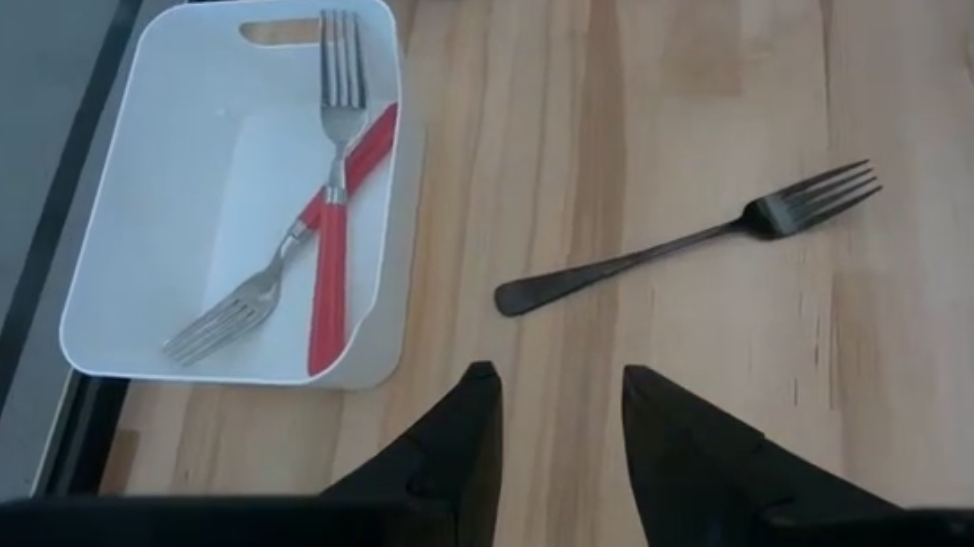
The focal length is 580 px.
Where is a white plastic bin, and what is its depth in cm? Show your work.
Position in the image: (160, 182)
Edge pixels: (101, 175), (414, 198)
Apparent size = √((414 − 101)² + (198 − 175)²) = 314 px
Physical size ≈ 15.1 cm
Distance from the camera = focal length × physical size / apparent size = 580 × 15.1 / 314 = 27.9 cm
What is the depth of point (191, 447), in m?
0.31
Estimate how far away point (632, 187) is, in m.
0.33
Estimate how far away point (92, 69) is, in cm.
147.2
